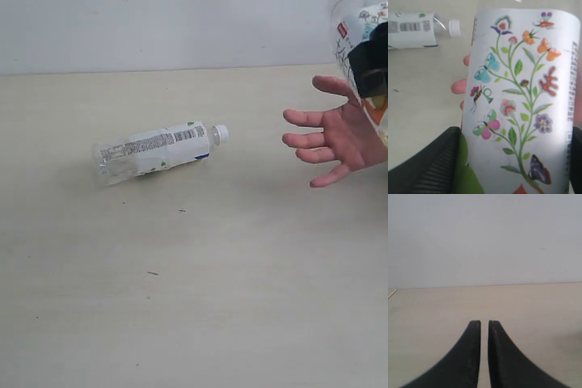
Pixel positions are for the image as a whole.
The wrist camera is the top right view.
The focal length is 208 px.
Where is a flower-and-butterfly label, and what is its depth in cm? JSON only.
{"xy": [521, 97], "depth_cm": 9.0}
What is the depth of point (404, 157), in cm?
33.0
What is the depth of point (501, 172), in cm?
7.3
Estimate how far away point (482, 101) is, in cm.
9.3
